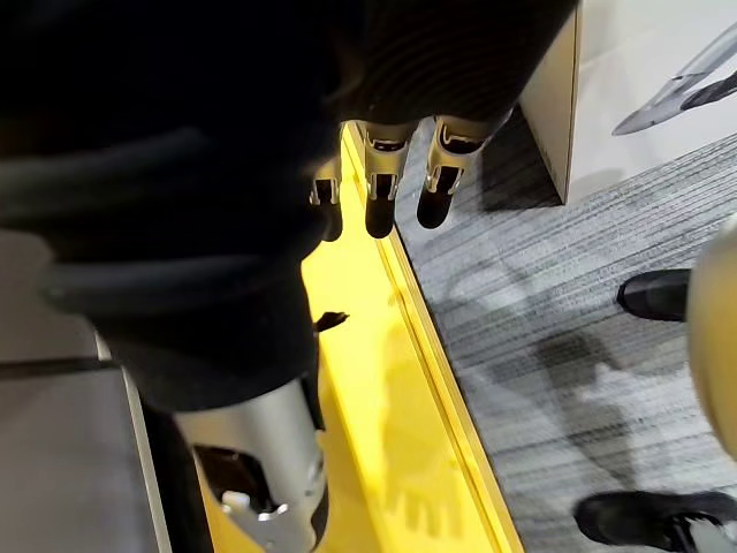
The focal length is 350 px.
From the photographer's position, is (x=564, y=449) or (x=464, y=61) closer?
(x=464, y=61)

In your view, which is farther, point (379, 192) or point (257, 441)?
point (379, 192)

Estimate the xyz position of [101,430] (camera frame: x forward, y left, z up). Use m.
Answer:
(0.583, 0.433, -0.237)

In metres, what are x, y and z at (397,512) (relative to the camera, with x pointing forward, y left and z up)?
(0.335, -0.038, -0.215)

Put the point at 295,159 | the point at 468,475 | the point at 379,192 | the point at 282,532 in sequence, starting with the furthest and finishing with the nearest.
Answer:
the point at 468,475, the point at 379,192, the point at 282,532, the point at 295,159

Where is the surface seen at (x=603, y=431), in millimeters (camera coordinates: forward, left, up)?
(429, -305, -176)

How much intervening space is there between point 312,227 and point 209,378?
1.28 inches

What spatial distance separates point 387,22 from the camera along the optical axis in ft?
0.20

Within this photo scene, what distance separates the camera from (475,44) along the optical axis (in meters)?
0.06

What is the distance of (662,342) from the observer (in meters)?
0.41

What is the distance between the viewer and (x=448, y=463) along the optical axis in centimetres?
32.0

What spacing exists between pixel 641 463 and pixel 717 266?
0.33 meters

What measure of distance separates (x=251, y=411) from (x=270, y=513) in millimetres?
28

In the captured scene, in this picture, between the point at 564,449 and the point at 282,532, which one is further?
the point at 564,449

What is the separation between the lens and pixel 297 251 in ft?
0.20

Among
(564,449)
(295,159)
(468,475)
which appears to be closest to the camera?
(295,159)

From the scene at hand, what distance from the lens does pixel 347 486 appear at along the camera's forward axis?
1.168ft

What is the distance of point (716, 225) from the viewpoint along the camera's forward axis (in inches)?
15.38

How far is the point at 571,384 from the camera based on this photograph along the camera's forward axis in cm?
44.6

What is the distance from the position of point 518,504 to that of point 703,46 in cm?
50.6

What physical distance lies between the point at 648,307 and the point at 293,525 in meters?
0.48

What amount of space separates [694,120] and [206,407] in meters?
0.41

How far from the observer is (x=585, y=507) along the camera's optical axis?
16.91 inches
